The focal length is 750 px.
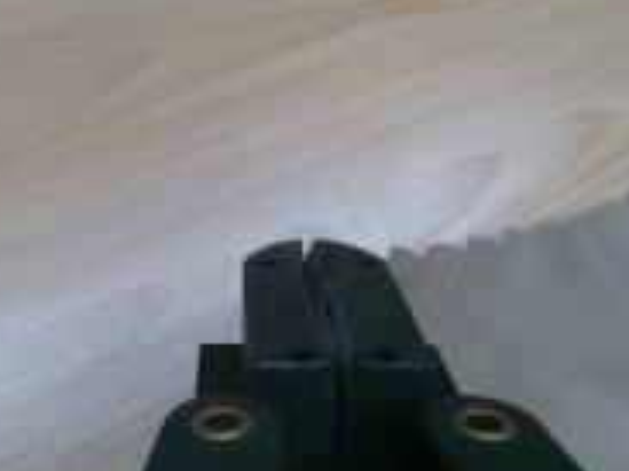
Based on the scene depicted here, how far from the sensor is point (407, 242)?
177 millimetres

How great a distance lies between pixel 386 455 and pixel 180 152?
0.112 meters

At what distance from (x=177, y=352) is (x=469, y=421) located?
0.292 feet

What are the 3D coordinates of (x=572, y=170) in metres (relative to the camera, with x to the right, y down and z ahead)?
(0.064, -0.016, 0.196)

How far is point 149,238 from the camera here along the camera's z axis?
0.164 metres

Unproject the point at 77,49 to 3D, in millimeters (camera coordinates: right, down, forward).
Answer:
(-60, -47, 184)

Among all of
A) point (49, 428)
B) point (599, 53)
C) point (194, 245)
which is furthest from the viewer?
point (599, 53)

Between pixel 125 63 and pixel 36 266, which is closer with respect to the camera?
pixel 36 266

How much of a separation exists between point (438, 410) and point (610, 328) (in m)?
0.114

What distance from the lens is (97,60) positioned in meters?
0.184

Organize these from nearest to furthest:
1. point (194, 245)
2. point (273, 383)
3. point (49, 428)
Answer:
point (273, 383)
point (49, 428)
point (194, 245)

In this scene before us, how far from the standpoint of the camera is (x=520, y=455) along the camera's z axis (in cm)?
7.0

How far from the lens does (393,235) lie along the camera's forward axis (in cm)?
17.7

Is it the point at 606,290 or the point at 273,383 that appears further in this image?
the point at 606,290

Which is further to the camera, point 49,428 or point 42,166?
point 42,166

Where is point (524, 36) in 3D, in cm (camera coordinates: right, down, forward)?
(5.7, -5.5, 21.6)

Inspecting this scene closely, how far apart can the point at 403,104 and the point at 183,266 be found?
0.241 feet

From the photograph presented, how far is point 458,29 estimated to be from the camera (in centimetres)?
21.2

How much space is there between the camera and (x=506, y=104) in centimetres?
20.3

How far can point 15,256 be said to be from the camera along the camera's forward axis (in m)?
0.156

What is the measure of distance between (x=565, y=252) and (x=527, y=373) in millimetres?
34

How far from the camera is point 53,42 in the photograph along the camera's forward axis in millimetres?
184
